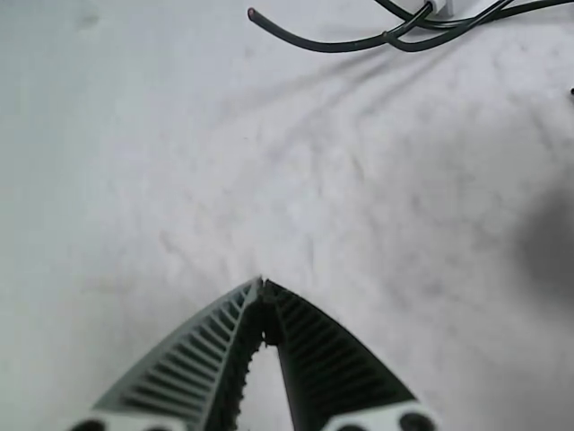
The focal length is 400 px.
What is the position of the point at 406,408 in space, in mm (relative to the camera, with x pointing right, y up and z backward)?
(23, -37, -79)

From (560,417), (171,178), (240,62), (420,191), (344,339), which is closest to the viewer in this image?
(344,339)

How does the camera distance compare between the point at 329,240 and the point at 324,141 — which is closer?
the point at 329,240

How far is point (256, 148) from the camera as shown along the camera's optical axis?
9.02 inches

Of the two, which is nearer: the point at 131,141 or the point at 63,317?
the point at 63,317

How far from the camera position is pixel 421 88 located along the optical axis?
0.709 feet

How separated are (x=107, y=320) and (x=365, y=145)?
0.16 m

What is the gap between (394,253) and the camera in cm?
18.7

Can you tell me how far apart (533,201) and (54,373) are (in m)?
0.25

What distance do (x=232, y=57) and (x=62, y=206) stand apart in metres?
0.14

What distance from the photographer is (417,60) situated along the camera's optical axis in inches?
8.80

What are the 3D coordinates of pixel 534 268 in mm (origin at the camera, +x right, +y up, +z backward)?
(104, -22, -171)

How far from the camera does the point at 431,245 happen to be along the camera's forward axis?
184 millimetres

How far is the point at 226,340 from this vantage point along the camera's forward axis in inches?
3.93

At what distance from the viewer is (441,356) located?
16.7 centimetres

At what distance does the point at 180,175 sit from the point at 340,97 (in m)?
0.10

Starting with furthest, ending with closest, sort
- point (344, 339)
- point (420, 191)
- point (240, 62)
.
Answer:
1. point (240, 62)
2. point (420, 191)
3. point (344, 339)

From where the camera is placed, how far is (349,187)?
205mm

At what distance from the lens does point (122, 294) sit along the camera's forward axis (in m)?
0.22

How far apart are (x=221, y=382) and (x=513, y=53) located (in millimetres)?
216

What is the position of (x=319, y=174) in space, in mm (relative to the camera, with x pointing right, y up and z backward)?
(17, 22, -212)

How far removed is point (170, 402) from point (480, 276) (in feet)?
0.47

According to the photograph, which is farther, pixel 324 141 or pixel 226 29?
pixel 226 29
